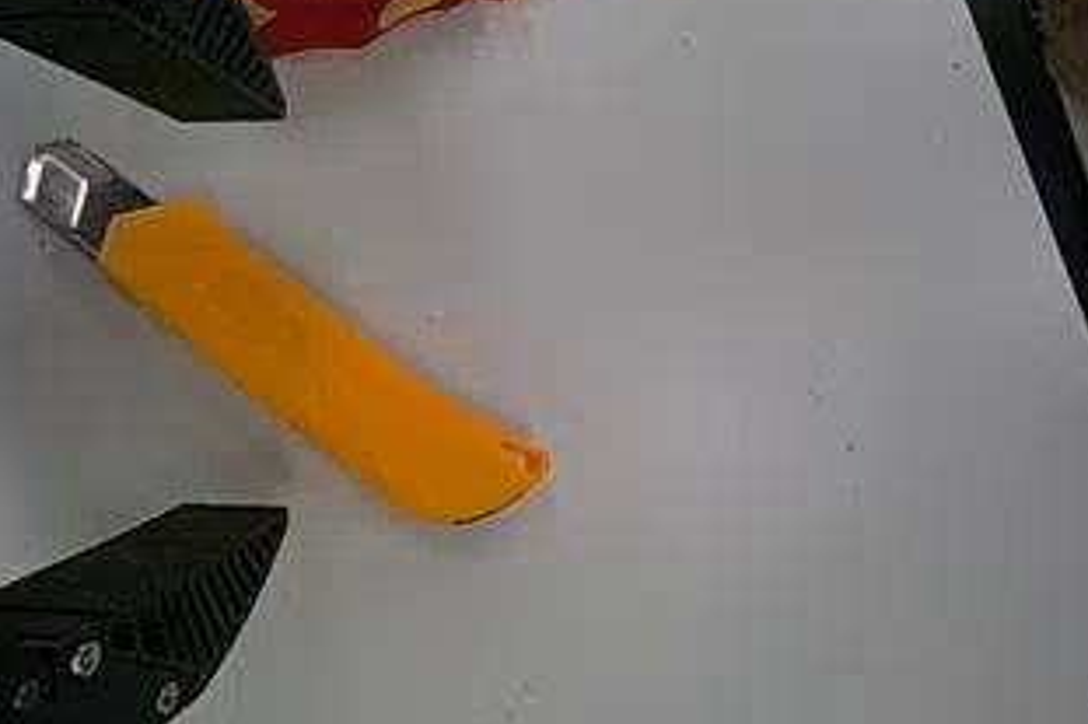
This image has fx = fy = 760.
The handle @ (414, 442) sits 19.7cm from the camera.
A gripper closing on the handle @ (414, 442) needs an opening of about 2.9cm.
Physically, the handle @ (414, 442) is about 12.1cm in length.
